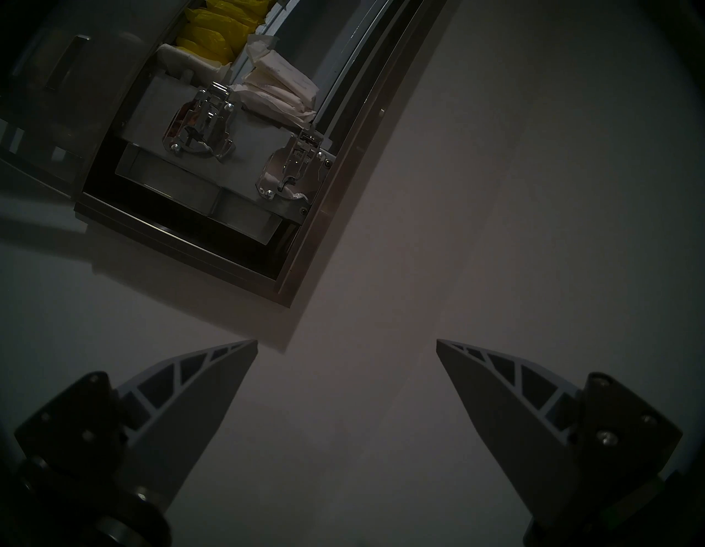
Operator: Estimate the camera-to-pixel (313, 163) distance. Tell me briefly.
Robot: Around 0.326 m.
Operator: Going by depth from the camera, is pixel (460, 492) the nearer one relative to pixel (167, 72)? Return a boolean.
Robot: False
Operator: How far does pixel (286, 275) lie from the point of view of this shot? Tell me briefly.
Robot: About 0.339 m from the camera.
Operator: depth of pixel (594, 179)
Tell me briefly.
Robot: 0.471 m from the camera.
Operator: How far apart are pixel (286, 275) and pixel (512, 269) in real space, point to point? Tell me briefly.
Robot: About 0.396 m.
